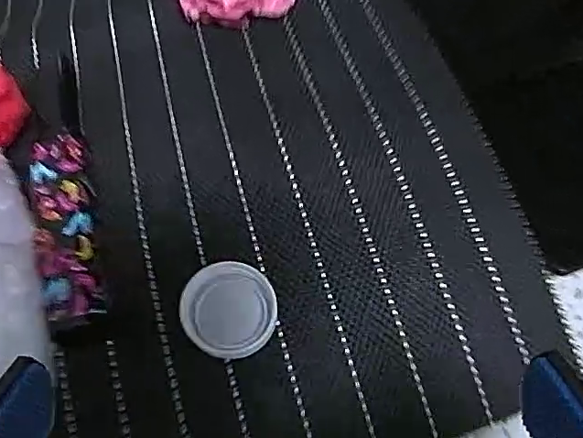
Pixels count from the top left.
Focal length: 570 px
If every pixel's y were replaced by height minus y, which side would the dark patterned wrapper land on, left or right?
[A] left [B] right
[A]
Suppose a caption reads 'the dark patterned wrapper appears on the right side of the lid'. Is the caption in error?
[A] yes [B] no
[A]
